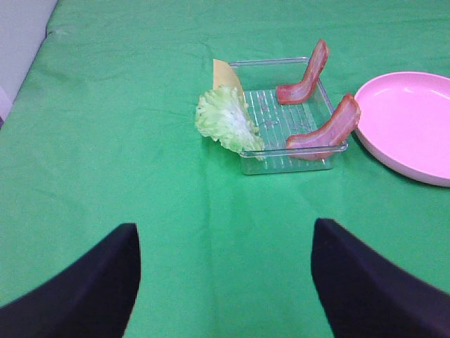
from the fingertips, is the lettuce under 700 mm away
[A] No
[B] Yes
[B] Yes
